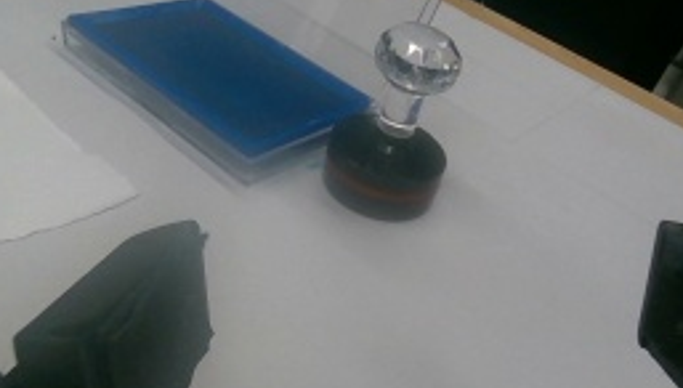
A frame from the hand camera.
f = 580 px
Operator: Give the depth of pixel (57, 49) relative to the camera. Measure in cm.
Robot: 30.2
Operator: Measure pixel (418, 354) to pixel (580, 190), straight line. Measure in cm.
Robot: 16.1
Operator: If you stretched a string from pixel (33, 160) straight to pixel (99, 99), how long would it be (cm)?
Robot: 5.3
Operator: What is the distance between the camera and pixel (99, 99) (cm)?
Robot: 27.5
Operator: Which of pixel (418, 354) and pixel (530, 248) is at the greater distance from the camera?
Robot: pixel (530, 248)
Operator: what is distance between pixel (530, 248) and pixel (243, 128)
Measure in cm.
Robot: 13.8
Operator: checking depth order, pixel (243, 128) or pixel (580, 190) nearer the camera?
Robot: pixel (243, 128)
